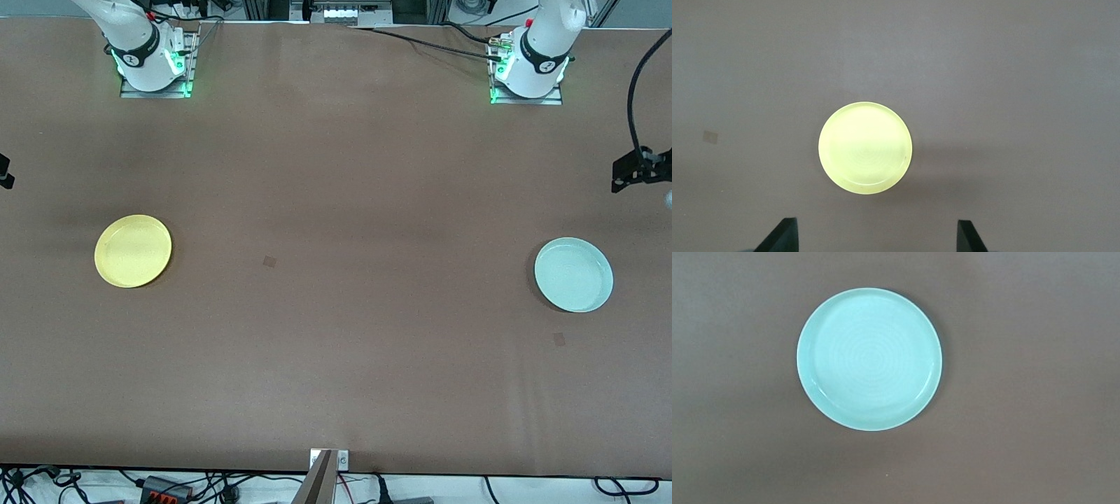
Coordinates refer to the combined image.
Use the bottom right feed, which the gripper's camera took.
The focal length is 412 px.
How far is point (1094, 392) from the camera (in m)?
0.550
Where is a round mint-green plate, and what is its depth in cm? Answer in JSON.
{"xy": [869, 359], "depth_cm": 53.6}
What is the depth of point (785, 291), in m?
0.519
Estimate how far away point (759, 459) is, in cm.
56.0
